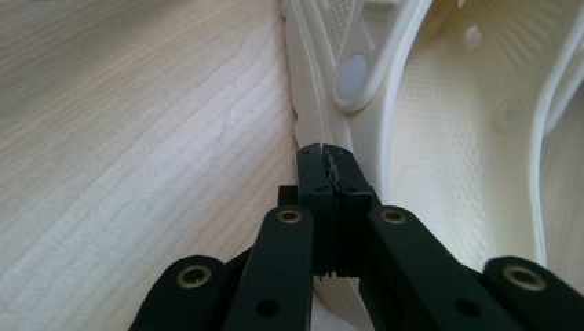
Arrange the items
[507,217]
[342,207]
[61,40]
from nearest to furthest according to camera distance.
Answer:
1. [342,207]
2. [61,40]
3. [507,217]

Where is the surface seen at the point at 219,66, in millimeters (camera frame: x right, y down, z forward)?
(-36, -50, 150)

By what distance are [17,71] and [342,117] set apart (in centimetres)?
13.4

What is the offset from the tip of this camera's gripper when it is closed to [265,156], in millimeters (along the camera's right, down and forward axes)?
(-23, -6, 33)

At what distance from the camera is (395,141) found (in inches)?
6.68

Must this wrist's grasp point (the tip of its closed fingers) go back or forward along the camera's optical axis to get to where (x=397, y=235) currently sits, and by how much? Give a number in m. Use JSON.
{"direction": "back", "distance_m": 0.043}

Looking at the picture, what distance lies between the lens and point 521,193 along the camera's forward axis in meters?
0.172

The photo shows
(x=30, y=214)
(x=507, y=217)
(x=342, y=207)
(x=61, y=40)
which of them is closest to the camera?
(x=342, y=207)

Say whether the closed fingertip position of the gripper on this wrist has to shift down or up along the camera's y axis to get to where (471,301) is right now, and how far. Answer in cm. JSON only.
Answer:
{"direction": "down", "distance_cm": 2.1}

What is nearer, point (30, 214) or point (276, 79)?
point (30, 214)

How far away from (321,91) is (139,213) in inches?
3.56

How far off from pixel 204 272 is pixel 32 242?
3.59 inches

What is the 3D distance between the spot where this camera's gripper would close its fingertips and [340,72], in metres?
0.040

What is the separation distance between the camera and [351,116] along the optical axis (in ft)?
0.358

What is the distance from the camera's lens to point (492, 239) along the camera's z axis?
6.75 inches

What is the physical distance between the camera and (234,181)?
5.38 inches

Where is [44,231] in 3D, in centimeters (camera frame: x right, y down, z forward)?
(-9.2, 2.4, 11.1)

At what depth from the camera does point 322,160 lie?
10.0 centimetres

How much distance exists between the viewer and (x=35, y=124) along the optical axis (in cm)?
11.9

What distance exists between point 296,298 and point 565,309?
0.046 meters

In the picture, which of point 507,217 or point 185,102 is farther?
point 507,217

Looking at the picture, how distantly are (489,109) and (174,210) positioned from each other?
0.619 ft

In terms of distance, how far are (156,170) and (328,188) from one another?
81mm

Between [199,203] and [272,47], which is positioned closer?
[199,203]

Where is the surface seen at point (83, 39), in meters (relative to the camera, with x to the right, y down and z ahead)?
(-0.094, -0.057, 0.134)

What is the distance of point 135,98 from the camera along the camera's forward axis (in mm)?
134

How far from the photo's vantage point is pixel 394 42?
0.095 metres
